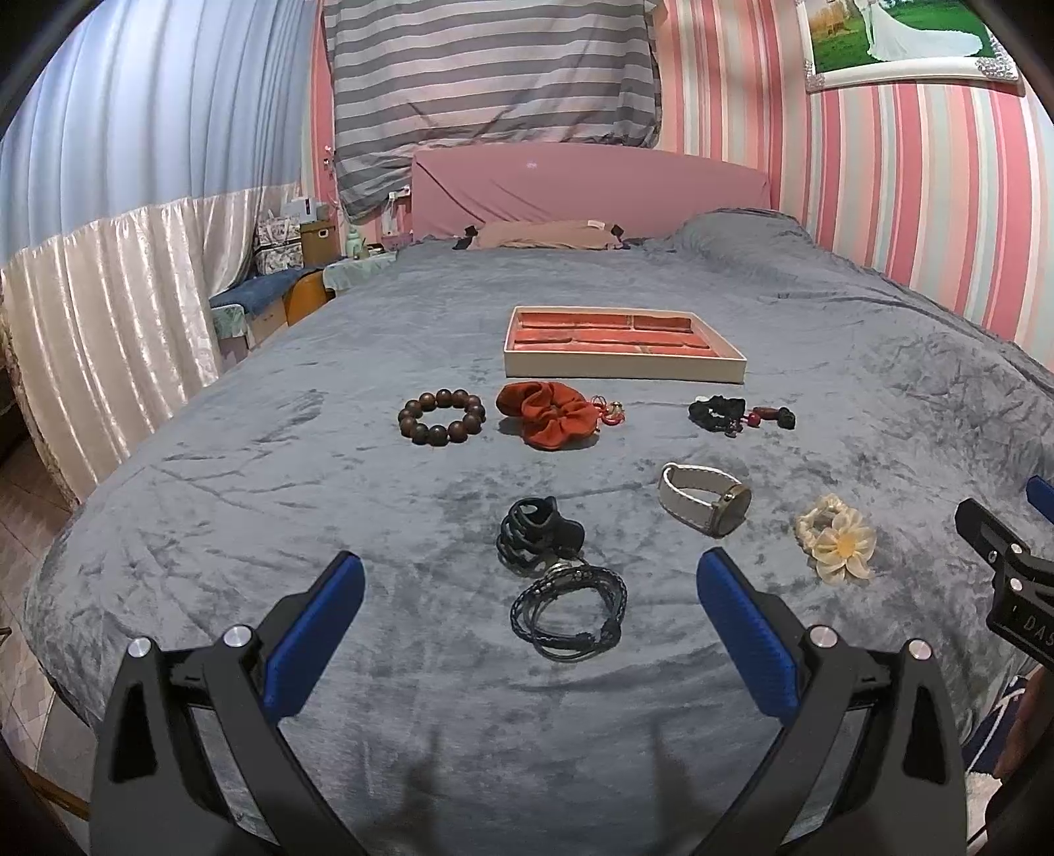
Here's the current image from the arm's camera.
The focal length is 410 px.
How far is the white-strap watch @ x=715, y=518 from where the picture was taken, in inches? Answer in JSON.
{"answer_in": 11.0}
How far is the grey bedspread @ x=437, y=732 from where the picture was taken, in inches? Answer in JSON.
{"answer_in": 6.4}
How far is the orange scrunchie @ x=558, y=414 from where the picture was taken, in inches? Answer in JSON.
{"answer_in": 15.3}
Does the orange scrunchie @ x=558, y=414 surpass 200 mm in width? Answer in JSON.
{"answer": false}
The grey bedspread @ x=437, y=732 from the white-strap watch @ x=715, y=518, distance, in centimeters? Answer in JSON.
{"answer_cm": 23.9}
